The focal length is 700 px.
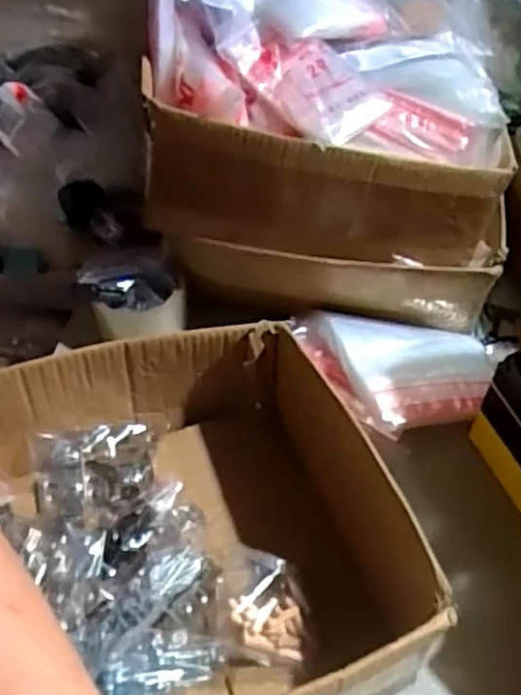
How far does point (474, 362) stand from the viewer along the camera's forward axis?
66.7cm

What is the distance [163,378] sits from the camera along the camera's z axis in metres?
0.58

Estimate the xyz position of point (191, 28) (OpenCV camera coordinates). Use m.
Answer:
(-0.059, -0.274, 0.594)

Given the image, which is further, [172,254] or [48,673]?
[172,254]

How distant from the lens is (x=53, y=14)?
2.788 ft

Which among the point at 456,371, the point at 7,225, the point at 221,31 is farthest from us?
the point at 7,225

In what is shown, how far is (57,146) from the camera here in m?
0.84

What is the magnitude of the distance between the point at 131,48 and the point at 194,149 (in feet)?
1.27

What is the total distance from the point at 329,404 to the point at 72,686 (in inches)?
11.85

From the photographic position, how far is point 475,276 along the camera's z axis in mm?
622

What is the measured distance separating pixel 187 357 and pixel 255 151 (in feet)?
0.57

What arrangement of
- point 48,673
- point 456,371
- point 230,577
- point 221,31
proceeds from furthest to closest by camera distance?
1. point 456,371
2. point 221,31
3. point 230,577
4. point 48,673

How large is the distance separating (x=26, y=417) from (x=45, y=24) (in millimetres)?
538

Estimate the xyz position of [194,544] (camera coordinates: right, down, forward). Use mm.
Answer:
(-47, 142, 510)

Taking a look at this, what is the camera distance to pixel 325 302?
68.5 centimetres

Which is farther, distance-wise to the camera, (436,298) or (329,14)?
(436,298)

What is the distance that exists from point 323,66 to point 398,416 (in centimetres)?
30.0

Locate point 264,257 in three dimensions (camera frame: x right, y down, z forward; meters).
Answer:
(0.004, -0.083, 0.641)

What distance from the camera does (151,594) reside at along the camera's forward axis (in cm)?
47.9

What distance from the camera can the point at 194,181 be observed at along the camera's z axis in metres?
0.59

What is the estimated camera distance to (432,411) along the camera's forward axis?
2.013 ft

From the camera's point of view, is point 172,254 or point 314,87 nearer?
point 314,87

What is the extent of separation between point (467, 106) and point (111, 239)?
0.36 m
